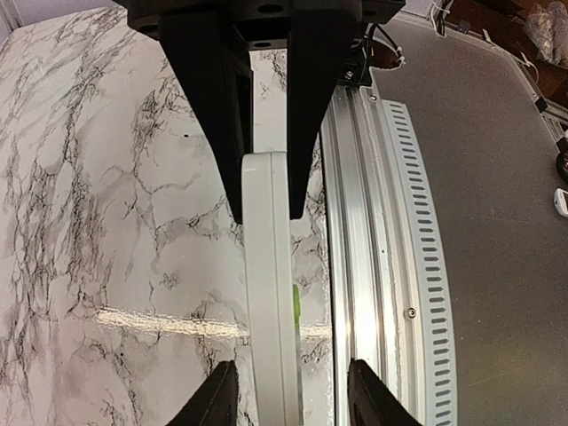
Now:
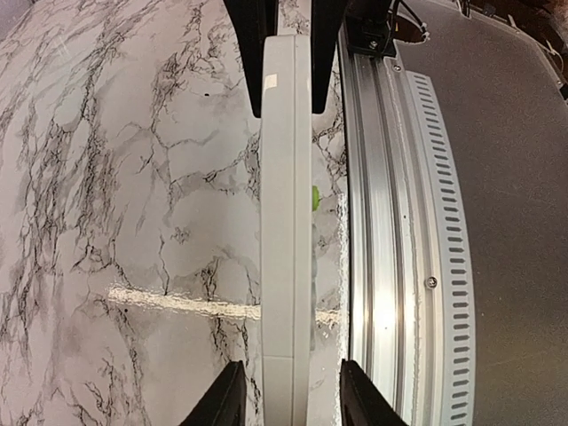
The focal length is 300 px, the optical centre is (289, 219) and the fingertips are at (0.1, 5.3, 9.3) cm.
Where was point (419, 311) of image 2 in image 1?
[399, 341]
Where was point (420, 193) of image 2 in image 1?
[397, 226]
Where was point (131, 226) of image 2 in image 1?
[121, 273]
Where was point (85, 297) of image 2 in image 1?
[81, 342]
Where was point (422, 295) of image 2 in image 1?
[402, 326]
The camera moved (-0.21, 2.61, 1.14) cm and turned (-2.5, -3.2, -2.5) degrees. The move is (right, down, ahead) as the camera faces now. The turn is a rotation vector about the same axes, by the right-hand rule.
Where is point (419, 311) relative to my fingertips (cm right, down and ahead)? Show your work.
In image 1: (399, 341)
Lens distortion: too large to triangulate
Depth by eye ~ 23.8 cm
Right of the camera ~ 11.4 cm
Down from the camera ~ 8.0 cm
From the fingertips = (right, down, depth) - fingertips = (11.4, 8.0, 23.8) - (0.1, 5.3, 9.3) = (11.3, 2.7, 14.5) cm
Between the fingers? no
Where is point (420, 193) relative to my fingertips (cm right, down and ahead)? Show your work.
In image 1: (397, 226)
Lens distortion: too large to triangulate
Depth by eye ~ 28.1 cm
Right of the camera ~ 13.1 cm
Down from the camera ~ -2.6 cm
From the fingertips = (right, down, depth) - fingertips = (13.1, -2.6, 28.1) - (0.1, 5.3, 9.3) = (13.0, -7.9, 18.8) cm
Between the fingers? no
